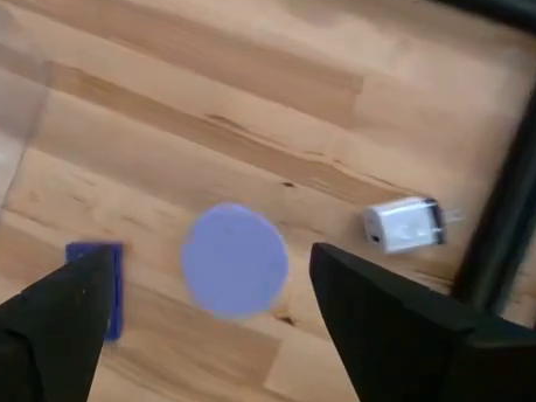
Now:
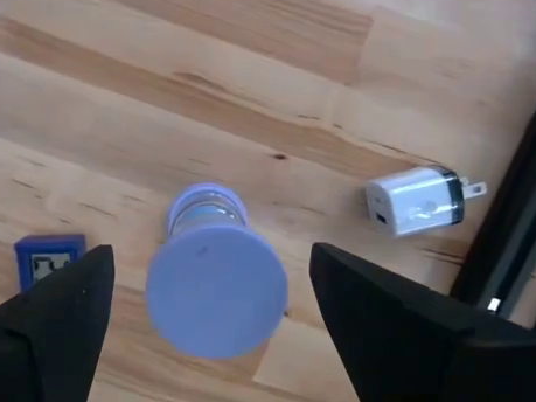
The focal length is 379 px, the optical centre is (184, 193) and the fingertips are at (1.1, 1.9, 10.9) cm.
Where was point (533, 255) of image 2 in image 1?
[509, 274]
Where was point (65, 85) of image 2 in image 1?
[119, 122]
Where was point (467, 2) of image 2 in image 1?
[442, 68]
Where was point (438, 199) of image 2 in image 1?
[423, 222]
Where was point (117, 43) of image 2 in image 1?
[162, 91]
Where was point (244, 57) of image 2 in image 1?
[261, 104]
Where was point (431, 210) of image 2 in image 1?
[417, 232]
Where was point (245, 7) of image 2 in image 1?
[262, 66]
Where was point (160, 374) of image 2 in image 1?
[183, 377]
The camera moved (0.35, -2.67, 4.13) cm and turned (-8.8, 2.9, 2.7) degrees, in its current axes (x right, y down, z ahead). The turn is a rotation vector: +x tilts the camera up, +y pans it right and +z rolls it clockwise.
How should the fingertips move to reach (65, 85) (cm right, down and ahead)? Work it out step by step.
Match in image 1: (119, 122)
Lens distortion: small
Without the rotation = (119, 122) rotated by (8.8, -2.9, -2.7) degrees = (91, 62)
Disparity in x = 91 - 65 = 26 px
Pixels from centre = 91 - 184 = -93 px
Depth = (focal length * move right - pixels from centre * move ahead) / disparity = (379 * 0.35 - (-93) * 4.13) / 26 = (132.65 - (-384.09)) / 26 = 516.74 / 26 = 19.9 cm
Right of the camera = (x - centre x) * depth / focal length = (65 - 184) * 19.9 / 379 = -6.2 cm
Down from the camera = (y - centre y) * depth / focal length = (85 - 193) * 19.9 / 379 = -5.7 cm
From the fingertips = (right, down, depth) - fingertips = (-6.2, -5.7, 19.9) - (1.1, 1.9, 10.9) = (-7.3, -7.6, 9.0) cm
Between the fingers? no
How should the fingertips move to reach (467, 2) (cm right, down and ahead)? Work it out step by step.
Match in image 1: (442, 68)
Lens distortion: small
Without the rotation = (442, 68) rotated by (8.8, -2.9, -2.7) degrees = (423, -7)
Disparity in x = 423 - 467 = -44 px
Pixels from centre = 423 - 184 = 239 px
Depth = (focal length * move right - pixels from centre * move ahead) / disparity = (379 * 0.35 - 239 * 4.13) / (-44) = (132.65 - 987.07) / (-44) = -854.42 / (-44) = 19.4 cm
Right of the camera ≈ 14.8 cm
Down from the camera ≈ -9.9 cm
From the fingertips = (right, down, depth) - fingertips = (14.8, -9.9, 19.4) - (1.1, 1.9, 10.9) = (13.7, -11.8, 8.5) cm
Between the fingers? no
